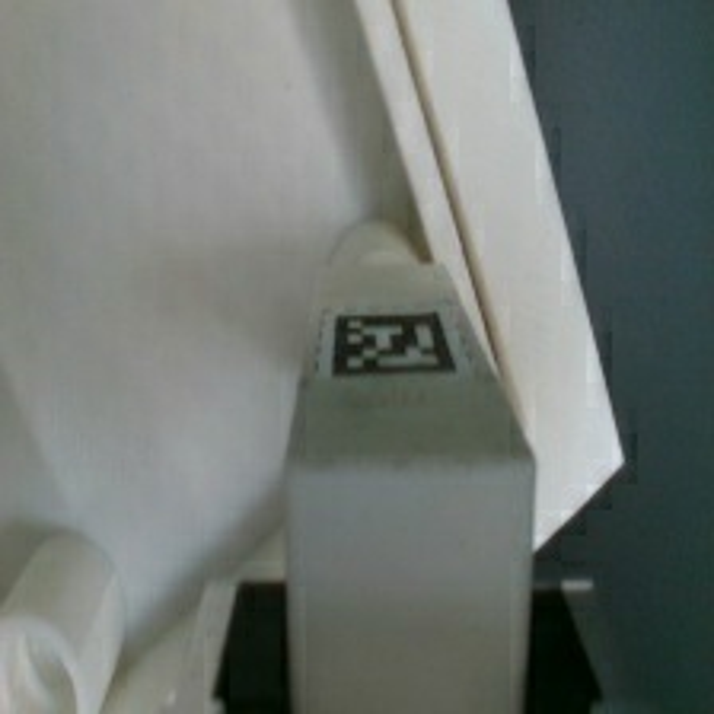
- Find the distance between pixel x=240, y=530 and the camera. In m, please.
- 0.158 m
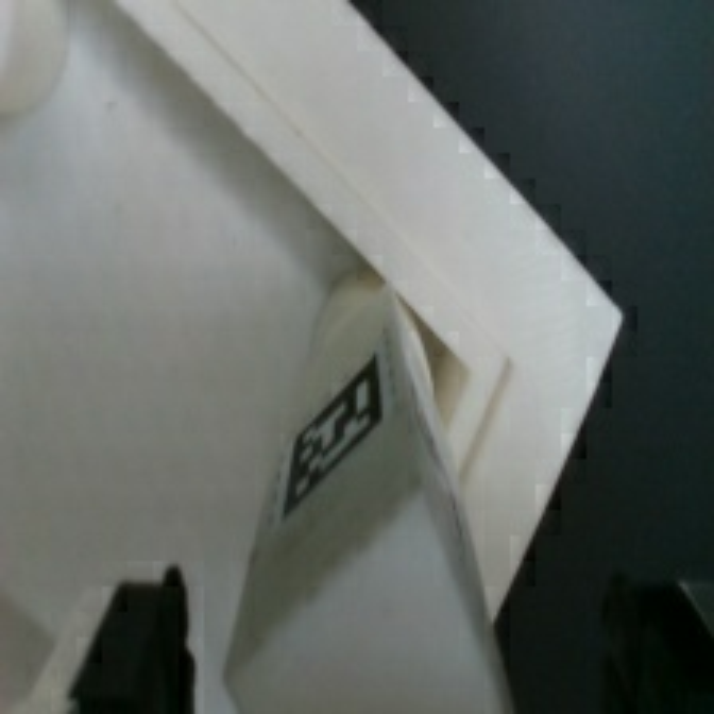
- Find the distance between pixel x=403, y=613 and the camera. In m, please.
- 0.067 m
